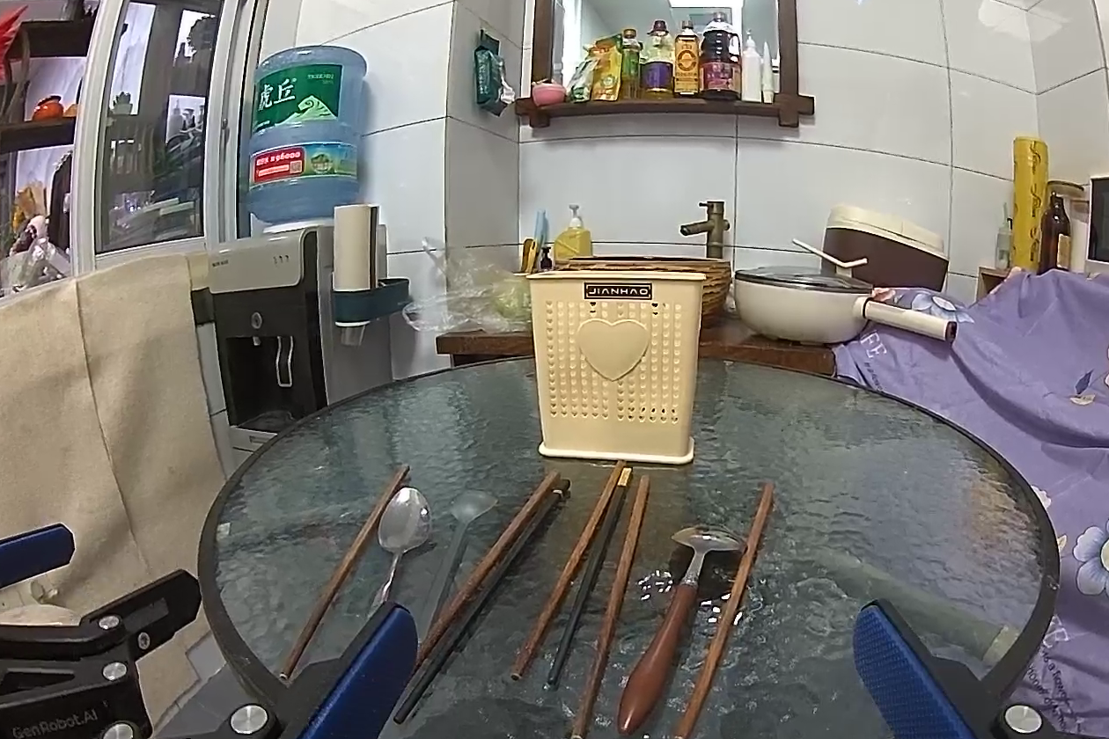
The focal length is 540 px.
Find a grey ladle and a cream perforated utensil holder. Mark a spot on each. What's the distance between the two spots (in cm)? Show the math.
Grey ladle: at (466, 515), depth ≈ 37.0 cm
Cream perforated utensil holder: at (615, 366), depth ≈ 43.2 cm
Gap in the image plane ≈ 15.4 cm
Depth gap = 43.2 - 37.0 = 6.2 cm
Straight-line distance = √(gap in the image plane² + depth gap²) = √(15.4² + 6.2²) = 16.6 cm
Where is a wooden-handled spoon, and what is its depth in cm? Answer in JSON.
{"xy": [670, 638], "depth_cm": 23.7}
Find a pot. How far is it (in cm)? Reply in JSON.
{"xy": [796, 302], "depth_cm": 92.6}
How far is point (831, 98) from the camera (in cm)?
113.1
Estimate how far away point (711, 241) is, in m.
1.26
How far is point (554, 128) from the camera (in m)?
1.29
